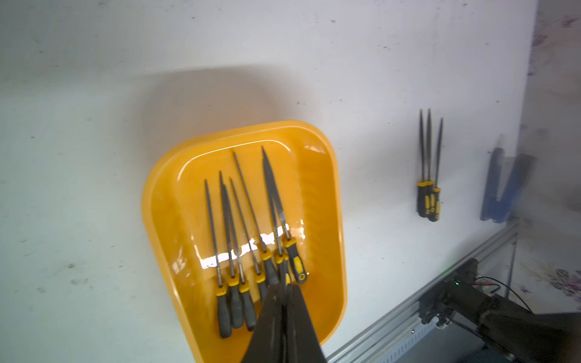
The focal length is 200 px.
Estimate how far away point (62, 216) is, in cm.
17.5
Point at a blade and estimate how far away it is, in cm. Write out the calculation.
Pixel: (269, 175)
Endpoints: (262, 155), (286, 237)
Apparent span = sqrt((286 - 262)^2 + (237 - 155)^2) = 85 px
Actual span: about 10.5 cm
Distance from the camera = focal length * actual span / apparent span = 200 * 10.5 / 85 = 24.7 cm
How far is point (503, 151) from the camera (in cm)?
45.3
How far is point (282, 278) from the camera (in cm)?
26.0
